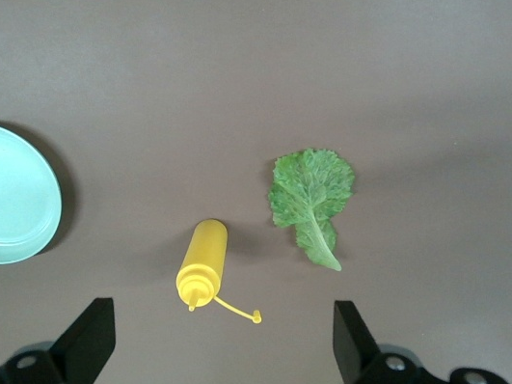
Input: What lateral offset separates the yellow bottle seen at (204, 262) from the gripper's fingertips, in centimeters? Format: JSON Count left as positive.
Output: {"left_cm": 3.8}
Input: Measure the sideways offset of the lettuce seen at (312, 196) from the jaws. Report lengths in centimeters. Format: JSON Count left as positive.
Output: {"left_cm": -9.5}
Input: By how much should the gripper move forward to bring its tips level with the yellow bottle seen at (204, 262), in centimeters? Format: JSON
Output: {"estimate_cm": 23.4}
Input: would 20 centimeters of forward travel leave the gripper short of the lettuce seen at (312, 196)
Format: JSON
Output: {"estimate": true}
